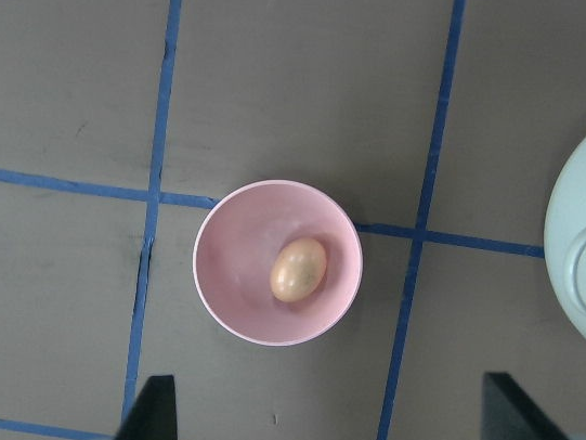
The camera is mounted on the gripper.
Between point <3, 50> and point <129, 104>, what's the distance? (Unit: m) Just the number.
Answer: 0.118
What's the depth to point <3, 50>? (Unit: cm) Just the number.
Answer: 42.6
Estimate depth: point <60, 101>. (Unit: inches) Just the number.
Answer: 17.0
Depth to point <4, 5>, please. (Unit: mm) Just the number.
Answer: 421
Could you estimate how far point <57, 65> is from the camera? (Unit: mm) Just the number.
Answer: 429
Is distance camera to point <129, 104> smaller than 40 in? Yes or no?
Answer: yes
